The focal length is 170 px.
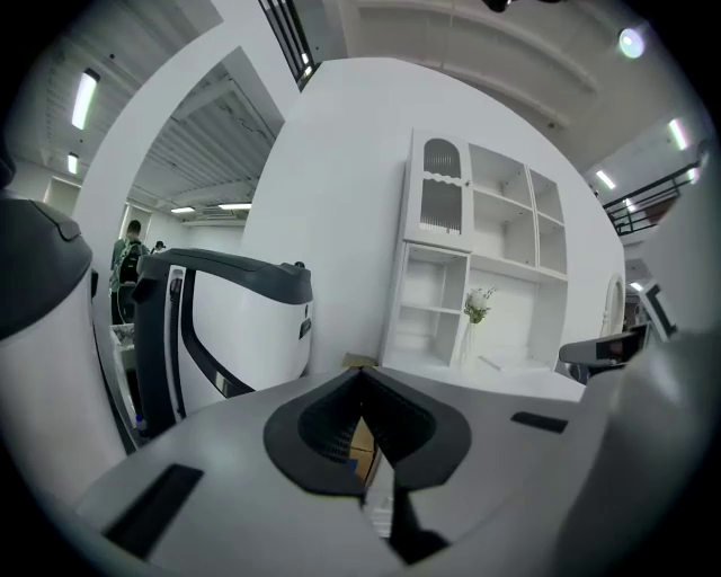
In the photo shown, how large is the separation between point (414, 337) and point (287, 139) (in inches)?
67.77

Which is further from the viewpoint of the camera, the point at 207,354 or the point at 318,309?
the point at 318,309

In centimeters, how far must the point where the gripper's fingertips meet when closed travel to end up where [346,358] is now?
78.6

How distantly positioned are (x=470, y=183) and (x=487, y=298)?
0.528m

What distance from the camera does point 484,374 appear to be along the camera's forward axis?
23.34 inches

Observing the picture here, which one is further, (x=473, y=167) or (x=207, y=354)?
(x=473, y=167)

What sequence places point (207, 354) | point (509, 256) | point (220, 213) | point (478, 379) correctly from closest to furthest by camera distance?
point (207, 354)
point (478, 379)
point (509, 256)
point (220, 213)

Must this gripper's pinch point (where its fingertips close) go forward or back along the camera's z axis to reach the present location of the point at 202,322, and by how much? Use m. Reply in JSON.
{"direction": "forward", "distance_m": 0.232}

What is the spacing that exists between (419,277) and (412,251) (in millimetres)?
205

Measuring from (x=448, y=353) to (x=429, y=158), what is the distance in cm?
90.7

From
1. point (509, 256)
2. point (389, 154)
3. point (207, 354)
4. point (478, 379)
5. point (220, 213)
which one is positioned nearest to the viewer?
point (207, 354)

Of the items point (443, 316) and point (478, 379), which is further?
point (443, 316)

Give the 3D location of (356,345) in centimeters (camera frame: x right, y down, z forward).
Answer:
(-1.3, 33.1, 91.3)

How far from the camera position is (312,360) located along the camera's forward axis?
933mm

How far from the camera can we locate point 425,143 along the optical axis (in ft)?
2.202

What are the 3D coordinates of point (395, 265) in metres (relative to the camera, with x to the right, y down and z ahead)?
(0.170, -0.094, 0.769)

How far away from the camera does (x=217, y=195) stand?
102.07 inches

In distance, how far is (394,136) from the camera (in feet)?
3.107

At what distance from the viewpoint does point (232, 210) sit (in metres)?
3.184

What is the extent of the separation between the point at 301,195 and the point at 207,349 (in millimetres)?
1007

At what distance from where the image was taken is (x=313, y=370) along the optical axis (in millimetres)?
929

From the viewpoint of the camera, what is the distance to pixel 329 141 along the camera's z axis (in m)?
1.008

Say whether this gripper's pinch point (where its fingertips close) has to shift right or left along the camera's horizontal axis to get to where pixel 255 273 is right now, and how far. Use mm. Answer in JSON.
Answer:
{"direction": "left", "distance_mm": 283}

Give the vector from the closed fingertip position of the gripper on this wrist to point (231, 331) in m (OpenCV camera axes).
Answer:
(-0.329, 0.063, 0.254)

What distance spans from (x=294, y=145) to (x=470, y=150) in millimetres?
1213

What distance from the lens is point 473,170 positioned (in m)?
0.834

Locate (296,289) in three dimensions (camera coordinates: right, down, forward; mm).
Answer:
(-200, 11, 530)
